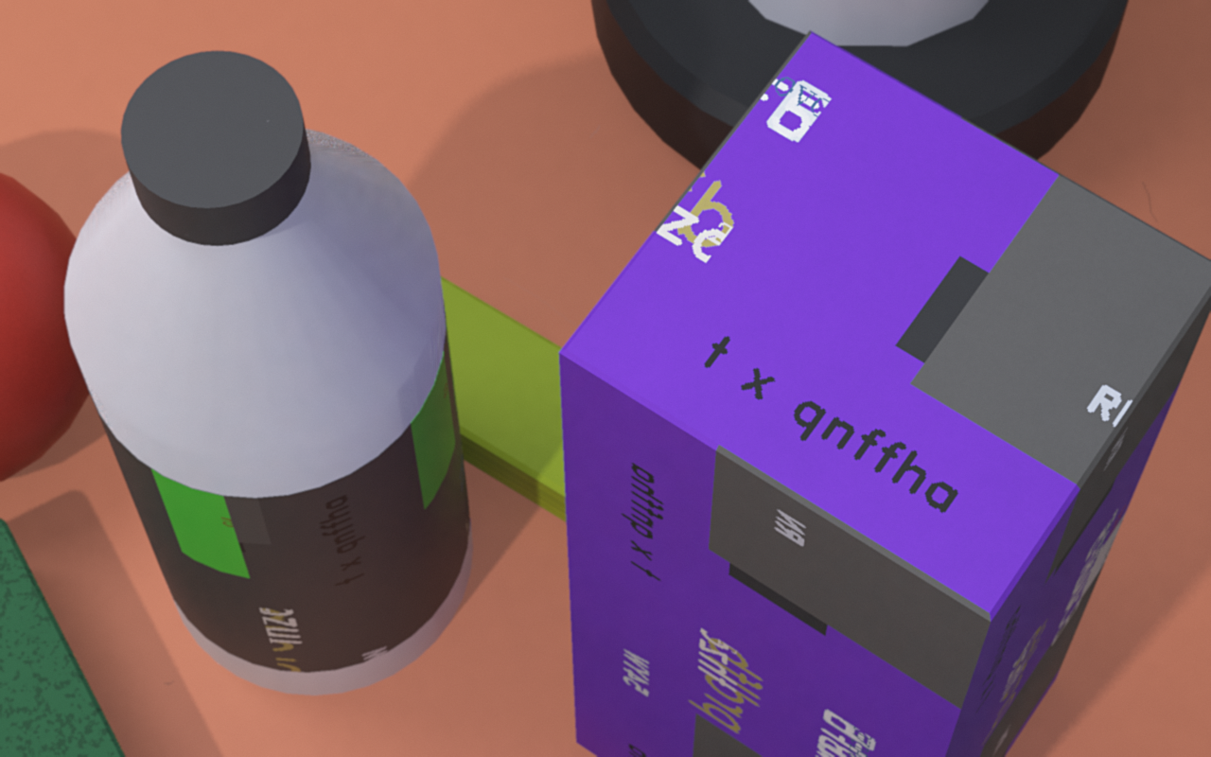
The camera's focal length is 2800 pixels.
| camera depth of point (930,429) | 42.5 cm |
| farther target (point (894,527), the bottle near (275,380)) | The bottle near (275,380) |
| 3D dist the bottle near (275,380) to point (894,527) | 12.4 cm |
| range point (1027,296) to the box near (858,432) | 3.6 cm |
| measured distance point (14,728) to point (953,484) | 24.0 cm |
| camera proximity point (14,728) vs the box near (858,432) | The box near (858,432) |
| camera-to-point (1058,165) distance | 66.7 cm |
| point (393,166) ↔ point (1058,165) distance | 15.9 cm |
